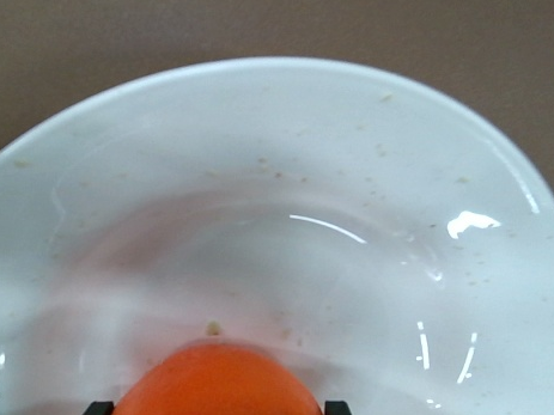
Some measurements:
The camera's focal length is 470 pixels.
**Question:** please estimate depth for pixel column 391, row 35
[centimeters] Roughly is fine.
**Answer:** 15 cm

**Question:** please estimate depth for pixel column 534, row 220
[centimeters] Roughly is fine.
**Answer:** 14 cm

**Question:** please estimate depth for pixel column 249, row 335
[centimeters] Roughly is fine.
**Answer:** 16 cm

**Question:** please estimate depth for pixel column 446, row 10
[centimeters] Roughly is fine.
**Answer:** 15 cm

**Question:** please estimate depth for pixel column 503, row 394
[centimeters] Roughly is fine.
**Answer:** 17 cm

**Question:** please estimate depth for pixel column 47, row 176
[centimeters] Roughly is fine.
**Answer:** 11 cm

